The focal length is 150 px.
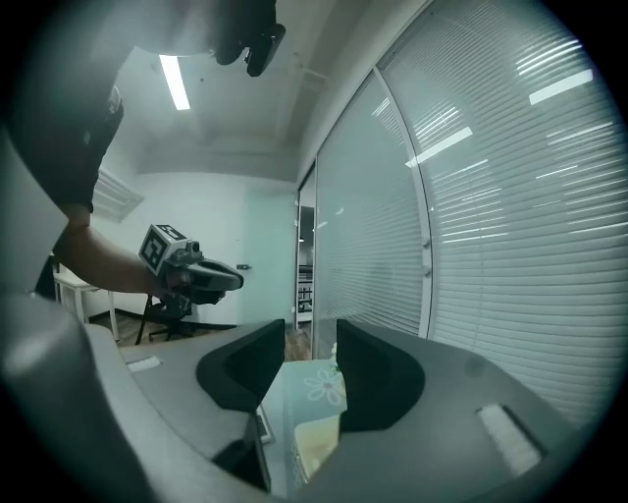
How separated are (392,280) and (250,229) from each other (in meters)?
2.06

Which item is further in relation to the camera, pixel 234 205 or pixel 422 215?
pixel 234 205

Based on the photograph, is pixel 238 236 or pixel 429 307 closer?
pixel 429 307

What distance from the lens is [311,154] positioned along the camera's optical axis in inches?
66.65

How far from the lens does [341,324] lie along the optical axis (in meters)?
0.09

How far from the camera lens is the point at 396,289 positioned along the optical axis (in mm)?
562

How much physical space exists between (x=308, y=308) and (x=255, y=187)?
2.27 metres

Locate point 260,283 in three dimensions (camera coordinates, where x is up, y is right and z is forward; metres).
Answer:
(-0.512, -0.794, 2.104)

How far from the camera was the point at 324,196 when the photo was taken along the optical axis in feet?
4.33

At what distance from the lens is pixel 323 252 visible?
4.221 ft

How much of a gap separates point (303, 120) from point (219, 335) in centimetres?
287.3

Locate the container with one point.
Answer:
(316, 447)

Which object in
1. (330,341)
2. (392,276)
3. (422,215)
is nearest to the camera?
(422,215)

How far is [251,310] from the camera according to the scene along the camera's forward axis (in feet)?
6.65

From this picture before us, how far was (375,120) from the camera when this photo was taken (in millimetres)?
658

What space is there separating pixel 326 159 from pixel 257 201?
1.35 metres

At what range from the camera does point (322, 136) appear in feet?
4.46

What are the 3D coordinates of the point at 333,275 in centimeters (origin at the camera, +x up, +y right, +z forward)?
(-20.0, 14.4, 109.7)
